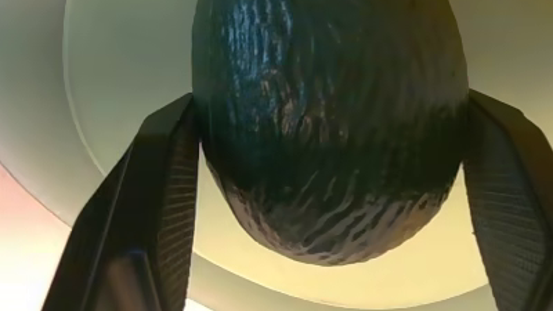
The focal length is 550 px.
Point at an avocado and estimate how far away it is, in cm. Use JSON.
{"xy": [328, 35], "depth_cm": 9.6}
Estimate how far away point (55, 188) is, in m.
0.17
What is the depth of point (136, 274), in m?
0.08
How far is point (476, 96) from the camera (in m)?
0.12
